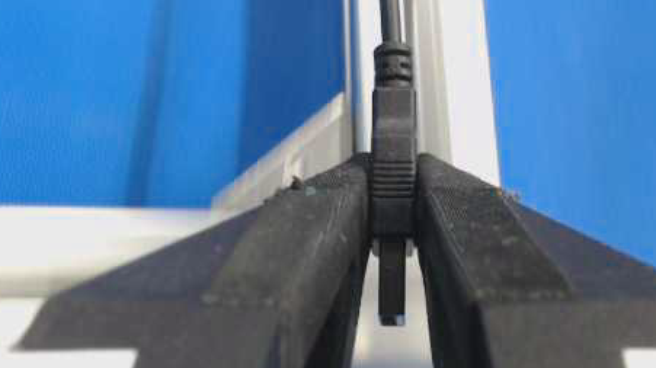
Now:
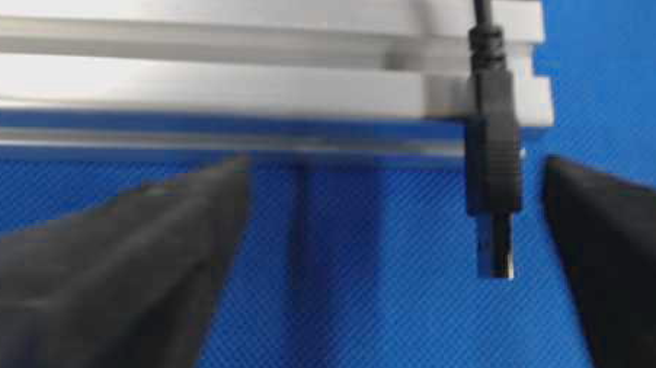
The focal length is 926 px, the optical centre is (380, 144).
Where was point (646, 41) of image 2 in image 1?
[619, 244]
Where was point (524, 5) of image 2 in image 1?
hidden
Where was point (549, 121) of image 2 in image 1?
hidden
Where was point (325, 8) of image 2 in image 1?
hidden
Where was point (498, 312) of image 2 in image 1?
out of view
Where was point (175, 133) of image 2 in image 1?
out of view
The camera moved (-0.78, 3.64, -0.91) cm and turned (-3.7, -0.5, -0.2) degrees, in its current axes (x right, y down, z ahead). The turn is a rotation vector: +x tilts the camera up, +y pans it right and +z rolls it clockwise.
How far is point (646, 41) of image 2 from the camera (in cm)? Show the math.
Match in image 1: (619, 244)
Lens distortion: small
Corrected for the turn = (619, 244) rotated by (3.7, 0.5, 0.2) degrees = (626, 185)
Shift in y = 185 - 41 = 144 px
Pixels from centre = 185 - 144 = 41 px
Depth = (focal length · move down - pixels from centre · move ahead) / shift = (926 · 3.64 - 41 · (-0.91)) / 144 = (3370.64 - (-37.31)) / 144 = 3407.95 / 144 = 23.7 cm
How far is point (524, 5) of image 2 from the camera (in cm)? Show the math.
Match in image 1: hidden, so can't triangulate
Depth ≈ 20.5 cm
